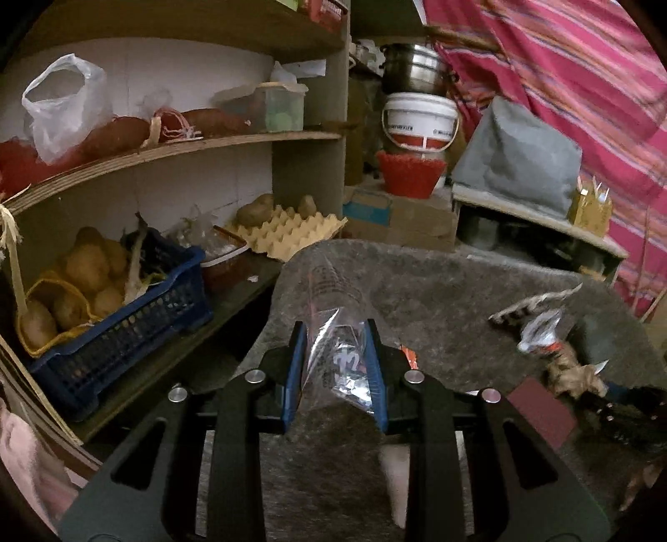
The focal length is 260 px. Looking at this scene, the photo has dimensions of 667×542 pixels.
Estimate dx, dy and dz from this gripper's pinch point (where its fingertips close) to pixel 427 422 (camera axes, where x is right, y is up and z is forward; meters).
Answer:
(0.025, -0.006, -0.076)

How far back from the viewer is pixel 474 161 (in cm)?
83.0

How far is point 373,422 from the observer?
0.18m

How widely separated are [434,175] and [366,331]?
764 mm

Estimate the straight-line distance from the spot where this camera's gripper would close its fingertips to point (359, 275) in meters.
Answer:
0.25

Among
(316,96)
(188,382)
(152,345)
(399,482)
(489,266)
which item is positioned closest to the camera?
(399,482)

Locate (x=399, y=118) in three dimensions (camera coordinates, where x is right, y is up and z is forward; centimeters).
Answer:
(25.3, 56.3, 84.6)

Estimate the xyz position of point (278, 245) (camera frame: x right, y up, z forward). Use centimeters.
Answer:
(-13.4, 5.0, 62.0)

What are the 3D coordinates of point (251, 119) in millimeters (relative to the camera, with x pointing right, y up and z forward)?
(-184, 329, 493)

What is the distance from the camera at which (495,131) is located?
0.69m

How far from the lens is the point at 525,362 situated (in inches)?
8.92

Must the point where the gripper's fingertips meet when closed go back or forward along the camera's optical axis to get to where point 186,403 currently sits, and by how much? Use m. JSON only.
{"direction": "back", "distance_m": 0.071}

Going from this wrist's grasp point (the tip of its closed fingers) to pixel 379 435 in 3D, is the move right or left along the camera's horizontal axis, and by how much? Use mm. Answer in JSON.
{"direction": "right", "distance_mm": 37}

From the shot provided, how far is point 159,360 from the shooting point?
12.28 inches

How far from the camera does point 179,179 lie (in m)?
0.52

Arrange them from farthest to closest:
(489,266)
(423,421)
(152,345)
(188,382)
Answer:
(489,266) > (188,382) > (152,345) > (423,421)

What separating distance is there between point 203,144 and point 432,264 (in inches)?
15.64

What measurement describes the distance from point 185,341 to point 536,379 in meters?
0.50

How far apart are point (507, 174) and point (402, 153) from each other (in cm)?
41.0

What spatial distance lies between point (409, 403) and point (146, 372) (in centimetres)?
39.0

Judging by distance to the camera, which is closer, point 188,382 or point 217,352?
point 188,382

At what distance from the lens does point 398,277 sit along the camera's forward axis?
375 mm

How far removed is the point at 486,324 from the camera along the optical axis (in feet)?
0.95

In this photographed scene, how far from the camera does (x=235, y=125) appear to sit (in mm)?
406

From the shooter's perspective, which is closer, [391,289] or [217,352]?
[391,289]

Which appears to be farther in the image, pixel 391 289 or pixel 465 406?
pixel 391 289

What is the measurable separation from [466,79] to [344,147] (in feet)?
2.50
